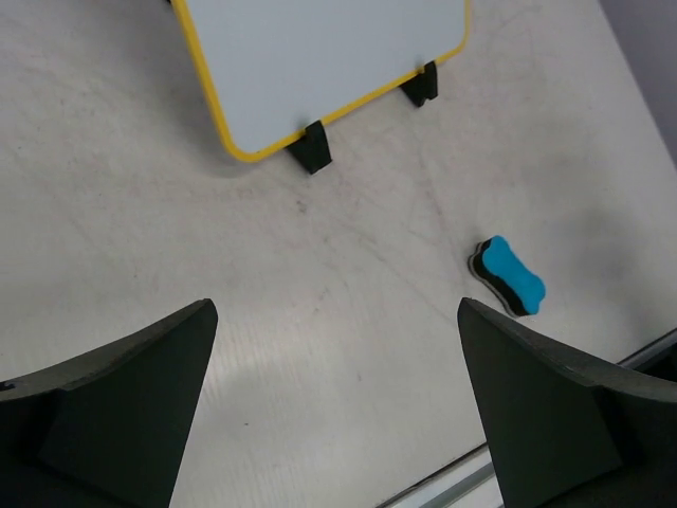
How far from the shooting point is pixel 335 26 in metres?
0.288

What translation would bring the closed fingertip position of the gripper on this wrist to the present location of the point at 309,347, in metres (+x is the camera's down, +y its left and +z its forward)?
(0.041, 0.019, 0.127)

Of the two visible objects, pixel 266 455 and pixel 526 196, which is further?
pixel 526 196

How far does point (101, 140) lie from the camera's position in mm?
254

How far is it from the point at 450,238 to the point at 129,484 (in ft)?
1.046

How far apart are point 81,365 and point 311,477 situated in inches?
8.09

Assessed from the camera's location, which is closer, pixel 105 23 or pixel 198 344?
pixel 198 344

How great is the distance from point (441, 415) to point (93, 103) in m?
0.316

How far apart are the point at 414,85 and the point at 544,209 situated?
0.199m

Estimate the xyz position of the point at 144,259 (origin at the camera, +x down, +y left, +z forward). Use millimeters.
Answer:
(0, 117, 247)

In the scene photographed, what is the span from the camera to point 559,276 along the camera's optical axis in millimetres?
430

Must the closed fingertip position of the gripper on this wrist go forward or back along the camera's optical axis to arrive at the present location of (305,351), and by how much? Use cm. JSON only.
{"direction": "forward", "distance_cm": 12.5}

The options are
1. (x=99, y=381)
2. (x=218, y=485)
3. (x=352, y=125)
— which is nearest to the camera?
(x=99, y=381)

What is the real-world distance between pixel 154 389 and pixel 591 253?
0.500m

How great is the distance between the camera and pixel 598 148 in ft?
1.766

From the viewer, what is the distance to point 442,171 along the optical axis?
0.388 metres

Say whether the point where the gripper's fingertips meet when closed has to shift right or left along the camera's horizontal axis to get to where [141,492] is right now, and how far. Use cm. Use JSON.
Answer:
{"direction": "left", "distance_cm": 4.5}

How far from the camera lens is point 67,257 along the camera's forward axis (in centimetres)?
23.0

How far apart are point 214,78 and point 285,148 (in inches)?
3.39

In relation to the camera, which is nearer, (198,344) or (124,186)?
(198,344)

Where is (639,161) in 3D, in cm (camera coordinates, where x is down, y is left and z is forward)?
(-14.2, -42.7, 58.7)

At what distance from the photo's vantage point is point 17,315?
0.213 meters

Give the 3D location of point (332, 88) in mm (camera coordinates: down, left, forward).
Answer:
(-126, 6, 303)

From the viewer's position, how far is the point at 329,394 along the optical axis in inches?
10.78

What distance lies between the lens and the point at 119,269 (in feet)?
0.785

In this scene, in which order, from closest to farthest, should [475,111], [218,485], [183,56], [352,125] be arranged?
[218,485], [183,56], [352,125], [475,111]

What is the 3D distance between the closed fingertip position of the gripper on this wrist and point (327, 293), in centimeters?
14.5
